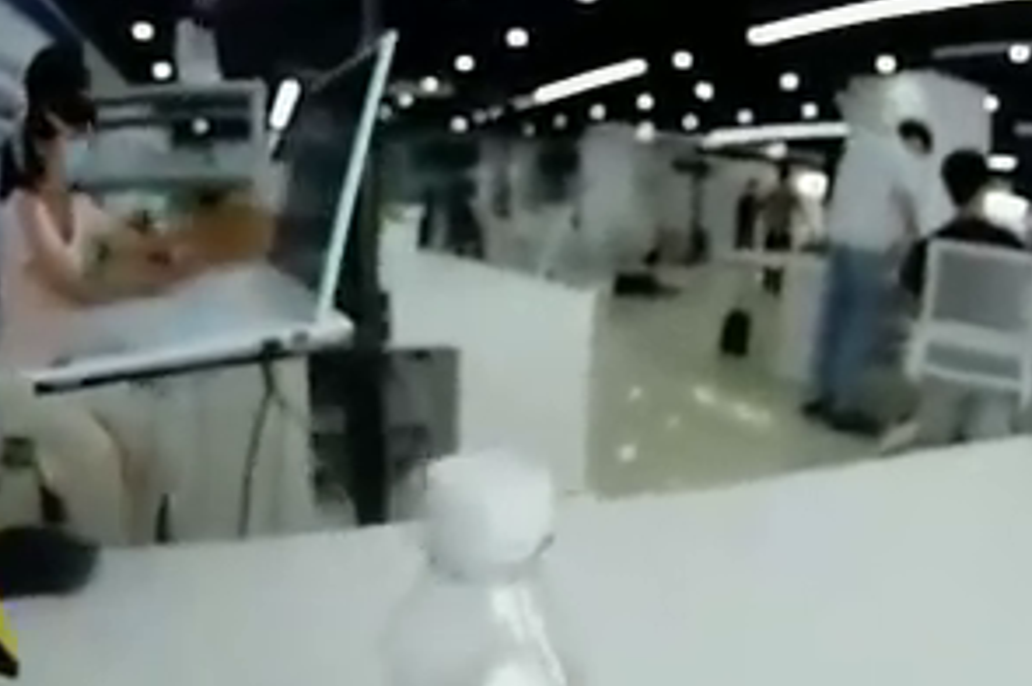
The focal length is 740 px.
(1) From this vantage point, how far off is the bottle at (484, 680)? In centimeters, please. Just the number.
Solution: 16.8
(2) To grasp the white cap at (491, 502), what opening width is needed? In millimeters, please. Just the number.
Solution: 32
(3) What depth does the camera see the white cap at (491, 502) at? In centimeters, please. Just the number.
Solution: 17.3
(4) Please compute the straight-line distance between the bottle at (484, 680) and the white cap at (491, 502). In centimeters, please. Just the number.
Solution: 4.3
